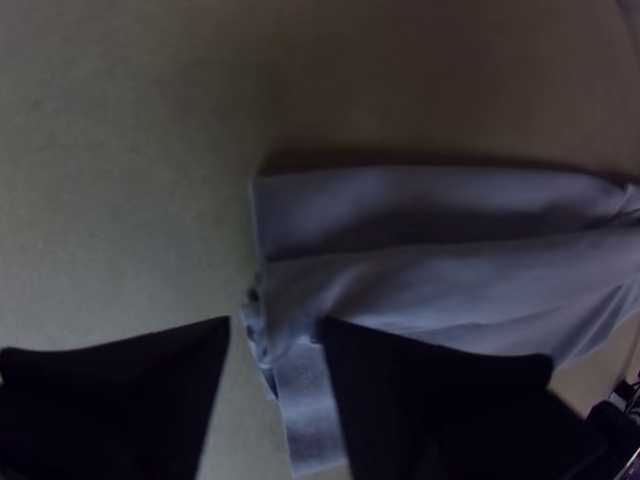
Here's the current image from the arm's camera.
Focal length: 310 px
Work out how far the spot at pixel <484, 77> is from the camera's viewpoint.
13.9 centimetres
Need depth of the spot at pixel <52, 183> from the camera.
10.2 centimetres
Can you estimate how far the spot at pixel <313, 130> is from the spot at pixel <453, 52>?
9.4 centimetres
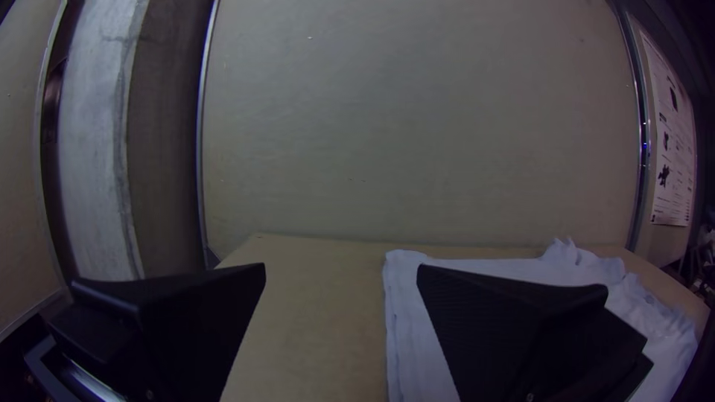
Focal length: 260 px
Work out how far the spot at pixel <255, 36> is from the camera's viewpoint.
50.1 centimetres
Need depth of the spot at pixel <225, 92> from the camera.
53.8 centimetres
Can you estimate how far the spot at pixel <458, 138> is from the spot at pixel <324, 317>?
46.5 centimetres
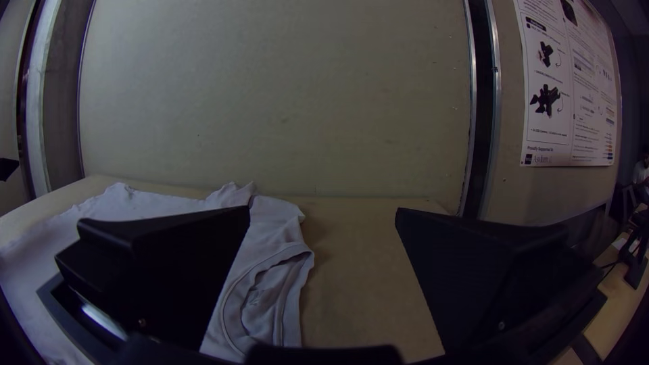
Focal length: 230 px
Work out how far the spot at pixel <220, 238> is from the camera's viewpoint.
7.7 centimetres
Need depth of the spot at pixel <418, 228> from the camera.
8.4 centimetres
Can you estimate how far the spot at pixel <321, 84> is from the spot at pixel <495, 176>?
55.5 centimetres
